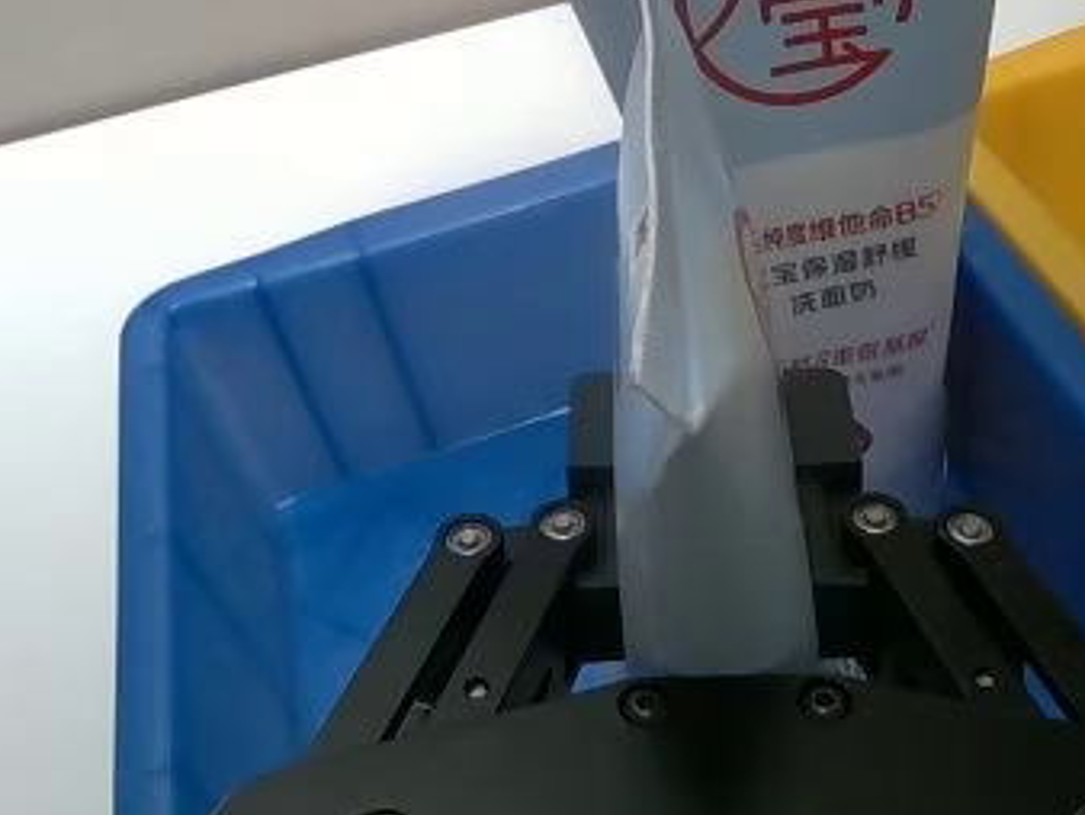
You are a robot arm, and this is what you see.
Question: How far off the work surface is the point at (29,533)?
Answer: Around 0.000 meters.

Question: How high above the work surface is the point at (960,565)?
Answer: Around 0.136 meters.

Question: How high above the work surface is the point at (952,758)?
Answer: Around 0.155 meters.

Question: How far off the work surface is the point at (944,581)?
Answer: Around 0.138 meters.

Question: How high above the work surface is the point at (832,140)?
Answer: Around 0.123 meters.

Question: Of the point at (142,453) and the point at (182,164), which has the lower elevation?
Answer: The point at (182,164).

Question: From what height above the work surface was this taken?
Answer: Around 0.251 meters.

